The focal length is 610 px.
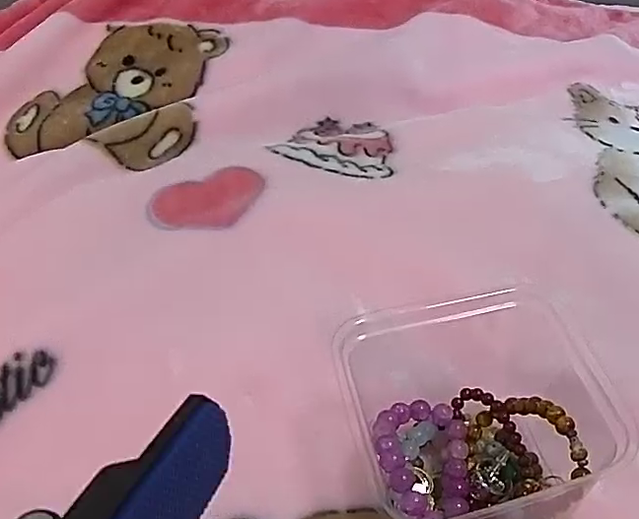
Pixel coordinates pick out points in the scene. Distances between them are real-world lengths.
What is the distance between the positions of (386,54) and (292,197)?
8.63 inches

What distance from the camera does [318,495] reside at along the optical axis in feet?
0.830

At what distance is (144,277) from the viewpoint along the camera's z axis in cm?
35.1

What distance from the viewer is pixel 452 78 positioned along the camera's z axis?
537 millimetres

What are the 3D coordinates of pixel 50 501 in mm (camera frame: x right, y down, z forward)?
(-130, 109, 246)

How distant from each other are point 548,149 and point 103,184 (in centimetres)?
34.4

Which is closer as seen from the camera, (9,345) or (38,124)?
(9,345)

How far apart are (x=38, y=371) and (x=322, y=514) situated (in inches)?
6.57

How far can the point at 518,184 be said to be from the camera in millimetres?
410

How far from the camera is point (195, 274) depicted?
13.82 inches

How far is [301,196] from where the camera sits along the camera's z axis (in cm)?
40.7

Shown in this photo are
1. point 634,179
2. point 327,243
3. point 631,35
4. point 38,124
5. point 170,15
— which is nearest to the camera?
point 327,243

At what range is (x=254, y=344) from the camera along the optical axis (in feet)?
1.034

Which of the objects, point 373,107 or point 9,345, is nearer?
point 9,345

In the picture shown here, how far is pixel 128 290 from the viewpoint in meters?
0.343

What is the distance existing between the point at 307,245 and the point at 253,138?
145mm

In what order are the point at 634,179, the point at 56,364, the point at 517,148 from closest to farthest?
the point at 56,364
the point at 634,179
the point at 517,148

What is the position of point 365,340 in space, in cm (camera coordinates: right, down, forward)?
(2.3, 4.2, 31.6)

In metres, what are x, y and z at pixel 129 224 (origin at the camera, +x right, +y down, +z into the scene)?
(-0.127, -0.022, 0.389)

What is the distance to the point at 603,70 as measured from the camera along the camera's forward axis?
56.7 cm

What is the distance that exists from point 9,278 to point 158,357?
0.411 feet

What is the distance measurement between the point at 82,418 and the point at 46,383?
0.032 metres

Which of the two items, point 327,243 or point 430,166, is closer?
point 327,243
